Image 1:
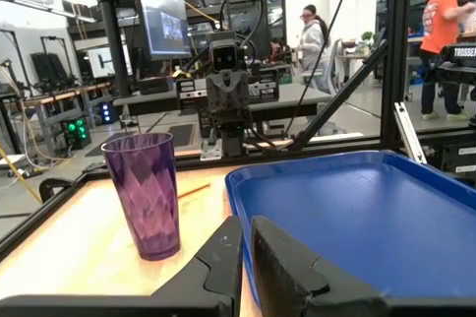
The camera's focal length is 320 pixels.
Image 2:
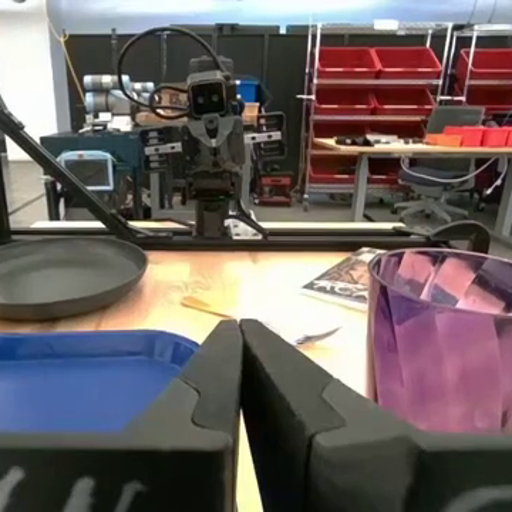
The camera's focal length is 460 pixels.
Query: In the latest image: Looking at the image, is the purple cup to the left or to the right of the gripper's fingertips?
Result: right
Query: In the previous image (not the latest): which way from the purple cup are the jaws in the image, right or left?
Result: right
